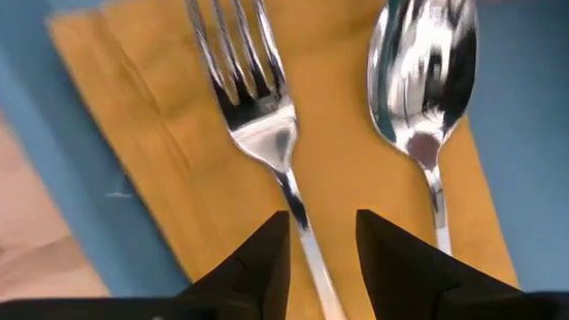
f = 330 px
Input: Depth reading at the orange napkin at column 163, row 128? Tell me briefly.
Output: Depth: 4.8 inches.
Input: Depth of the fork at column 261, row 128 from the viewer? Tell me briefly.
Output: Depth: 4.7 inches.
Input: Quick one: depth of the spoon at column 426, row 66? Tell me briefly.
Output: 4.6 inches.
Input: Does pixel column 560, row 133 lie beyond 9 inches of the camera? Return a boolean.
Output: False
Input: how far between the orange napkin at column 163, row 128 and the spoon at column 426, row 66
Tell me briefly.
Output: It's about 3.8 inches.
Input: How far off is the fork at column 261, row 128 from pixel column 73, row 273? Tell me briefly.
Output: Around 3.7 inches, point to point.
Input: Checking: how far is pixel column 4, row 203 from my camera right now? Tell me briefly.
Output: About 4.9 inches.
